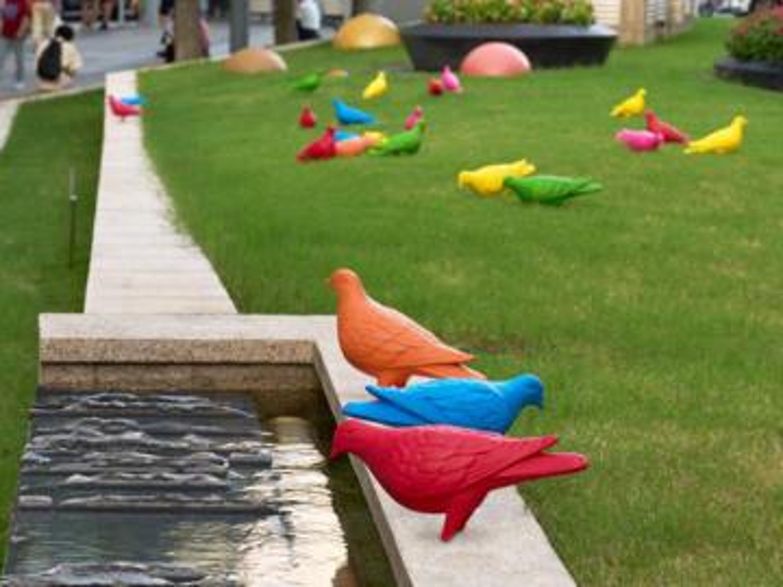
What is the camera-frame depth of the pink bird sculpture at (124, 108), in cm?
2503.9
